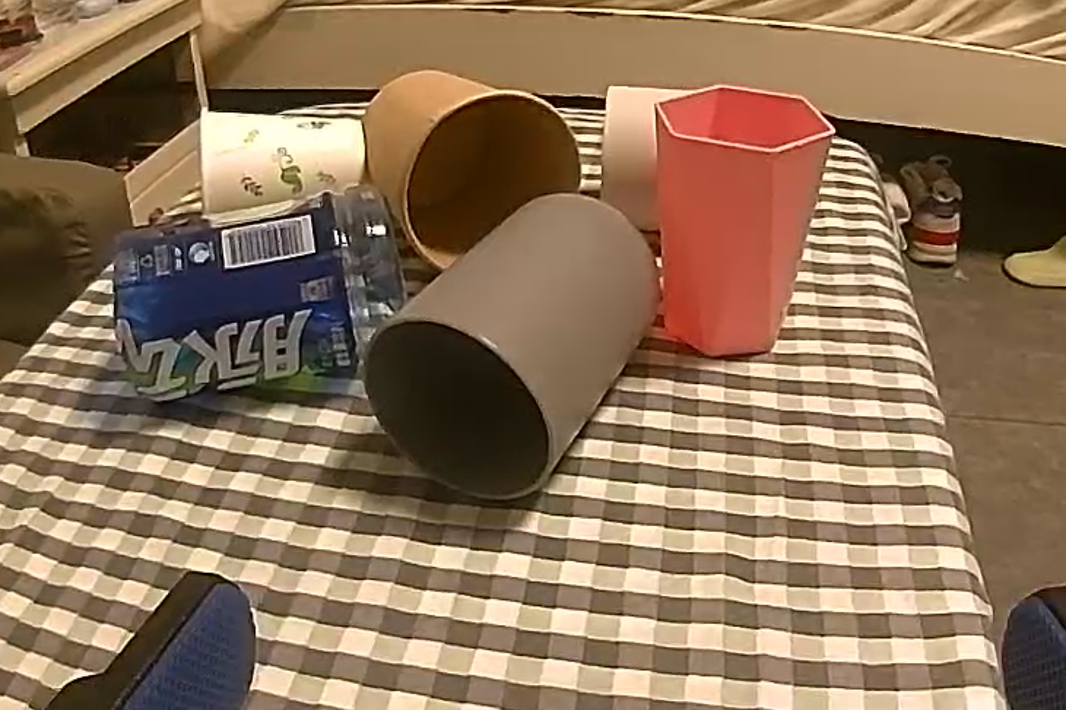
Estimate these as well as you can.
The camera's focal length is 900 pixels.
> Which direction should the brown paper cup located at (459, 157) be pushed, away from the camera or toward the camera, so it ends up the same distance from the lens as the grey cup located at (524, 367)?
Toward the camera.
> On a slide of this picture viewed from its printed side, which way from the brown paper cup located at (459, 157) is the pink cup located at (744, 157), right or left?
Right.
> Which way should a wrist camera swing, left or right, to re-center its view from the pink cup located at (744, 157) to the grey cup located at (524, 367)?
Left.
> Which of the brown paper cup located at (459, 157) or the grey cup located at (524, 367) would a ball rolled straight from the camera at constant speed hit first, if aimed at each in turn?
The grey cup.
